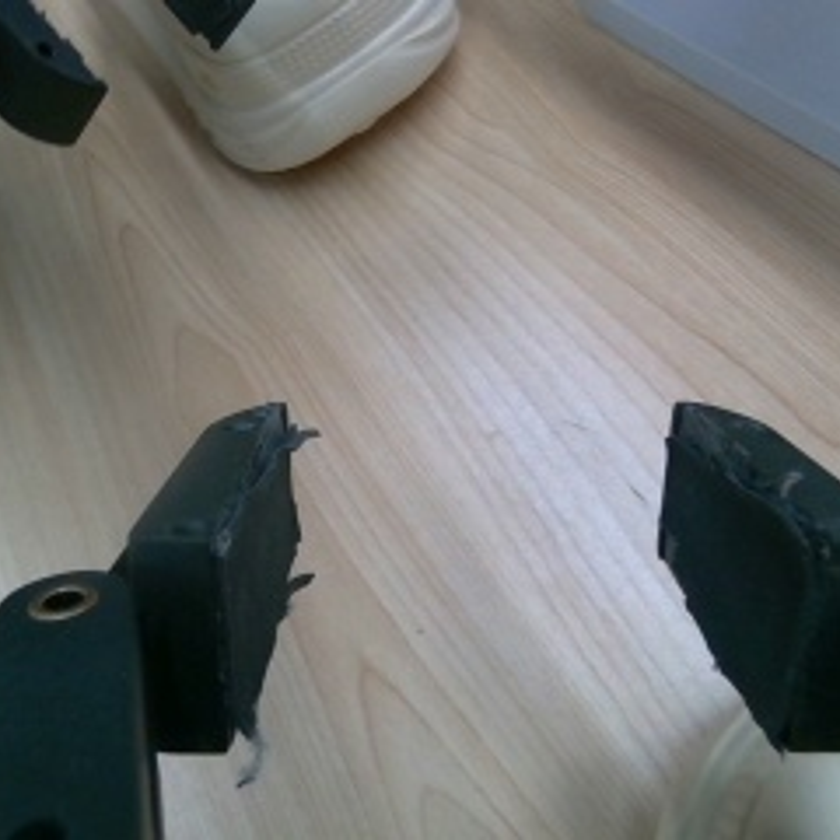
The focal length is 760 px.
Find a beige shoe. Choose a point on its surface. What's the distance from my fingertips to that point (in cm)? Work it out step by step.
Where the fingertips would meet: pixel (478, 463), depth ≈ 11.2 cm
Beige shoe: pixel (320, 61), depth ≈ 24.5 cm
Forward = object depth - fingertip depth = 24.5 - 11.2 = 13.3 cm
Right of the fingertips ≈ -4.1 cm
Down from the fingertips ≈ -12.2 cm
Straight-line distance = sqrt(forward^2 + right^2 + down^2) = sqrt(13.3^2 + (-4.1)^2 + (-12.2)^2) = 18.5 cm
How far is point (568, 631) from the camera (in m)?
0.179
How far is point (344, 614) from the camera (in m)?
0.191
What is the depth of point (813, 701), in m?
0.075
